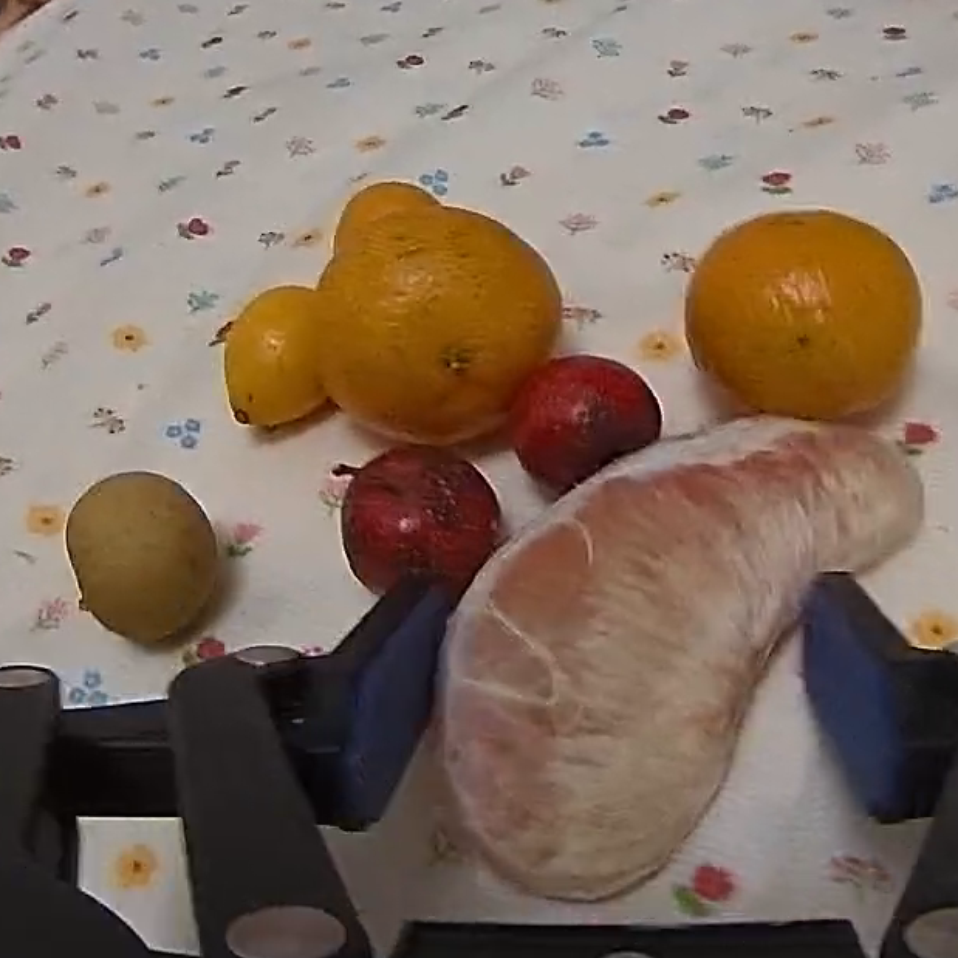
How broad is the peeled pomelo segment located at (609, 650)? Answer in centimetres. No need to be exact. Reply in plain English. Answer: In reality, the peeled pomelo segment located at (609, 650) is 3 centimetres wide.
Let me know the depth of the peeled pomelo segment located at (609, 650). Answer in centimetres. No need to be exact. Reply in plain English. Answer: The range from the camera to the peeled pomelo segment located at (609, 650) is 13 centimetres.
